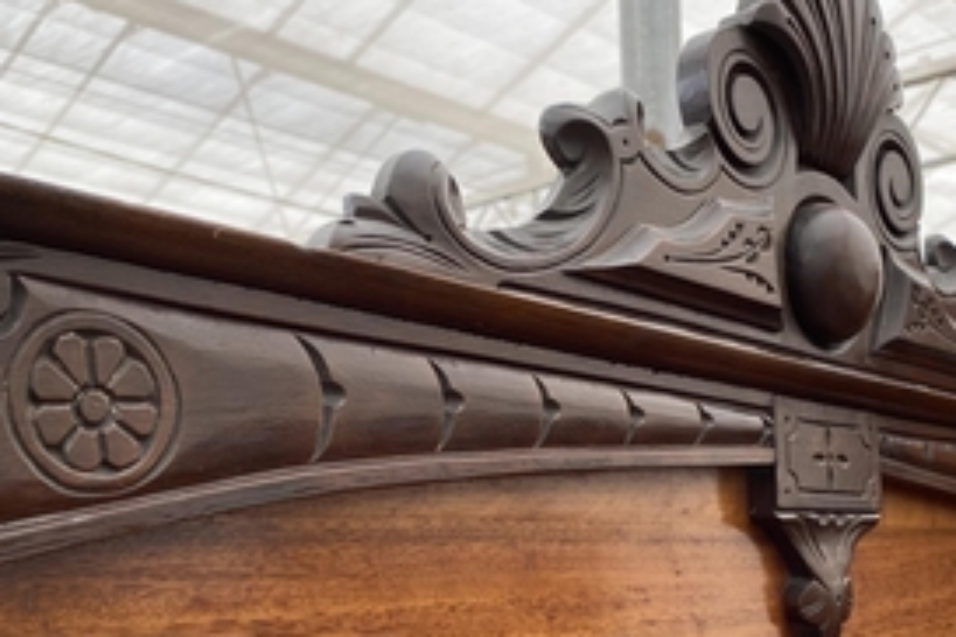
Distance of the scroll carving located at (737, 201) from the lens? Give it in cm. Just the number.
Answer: 90.1
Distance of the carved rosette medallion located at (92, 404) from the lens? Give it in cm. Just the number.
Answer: 61.3
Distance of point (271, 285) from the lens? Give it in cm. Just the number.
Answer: 66.2
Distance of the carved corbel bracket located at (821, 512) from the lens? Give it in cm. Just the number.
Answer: 91.0
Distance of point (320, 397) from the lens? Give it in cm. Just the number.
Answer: 66.9
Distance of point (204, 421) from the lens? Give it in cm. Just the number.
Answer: 63.7
